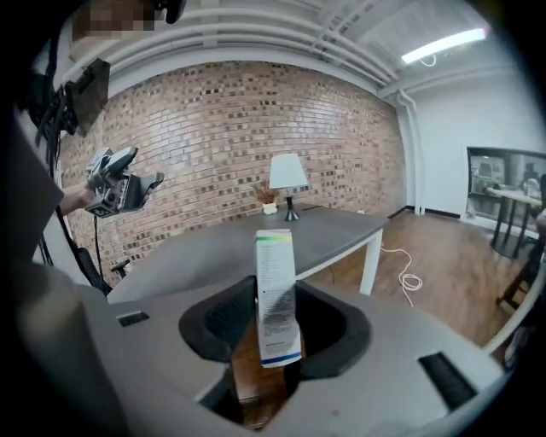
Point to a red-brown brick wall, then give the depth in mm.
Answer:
(214, 129), 924 mm

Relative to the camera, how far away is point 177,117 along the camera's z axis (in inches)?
31.26

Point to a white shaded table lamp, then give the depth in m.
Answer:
(289,173), 0.626 m

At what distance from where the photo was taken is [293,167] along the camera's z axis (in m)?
0.63

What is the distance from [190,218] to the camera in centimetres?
101.0

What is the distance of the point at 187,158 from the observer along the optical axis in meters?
0.91

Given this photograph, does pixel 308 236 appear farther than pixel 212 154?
No

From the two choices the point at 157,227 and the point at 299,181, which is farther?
the point at 157,227

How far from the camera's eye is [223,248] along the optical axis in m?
0.52

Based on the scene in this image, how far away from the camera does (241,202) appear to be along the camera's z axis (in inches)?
44.09

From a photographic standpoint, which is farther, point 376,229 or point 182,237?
point 182,237

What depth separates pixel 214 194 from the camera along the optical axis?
1.04 metres

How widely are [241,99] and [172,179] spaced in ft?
3.11

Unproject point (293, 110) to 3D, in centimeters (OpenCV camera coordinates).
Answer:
(19.6, -107.7, 108.4)

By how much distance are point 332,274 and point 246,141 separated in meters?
1.52

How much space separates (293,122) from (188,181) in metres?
1.14

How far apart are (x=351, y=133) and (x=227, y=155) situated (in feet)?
5.04

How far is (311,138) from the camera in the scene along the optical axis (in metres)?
1.20

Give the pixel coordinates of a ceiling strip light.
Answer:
(444, 45)

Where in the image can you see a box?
[275,291]

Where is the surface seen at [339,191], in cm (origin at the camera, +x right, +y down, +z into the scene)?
(78.2, -29.6, 142.8)
